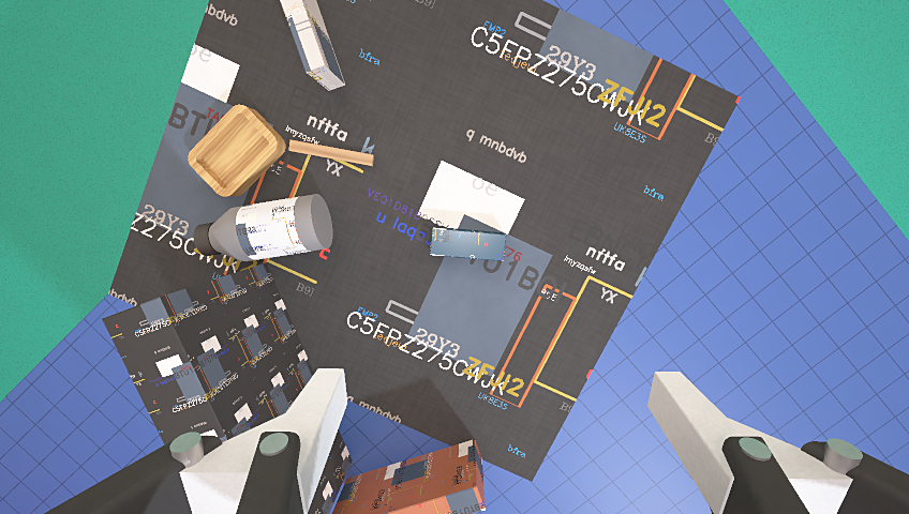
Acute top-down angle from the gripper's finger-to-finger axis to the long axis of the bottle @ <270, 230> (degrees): 9 deg
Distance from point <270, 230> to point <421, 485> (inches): 10.7 inches
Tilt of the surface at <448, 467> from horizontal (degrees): 90 deg
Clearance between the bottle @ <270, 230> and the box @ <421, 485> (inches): 9.3 inches
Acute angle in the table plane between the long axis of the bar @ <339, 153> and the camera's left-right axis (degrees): 10 deg
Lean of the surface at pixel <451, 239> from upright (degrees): 90 deg
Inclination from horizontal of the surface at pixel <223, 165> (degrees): 0 deg
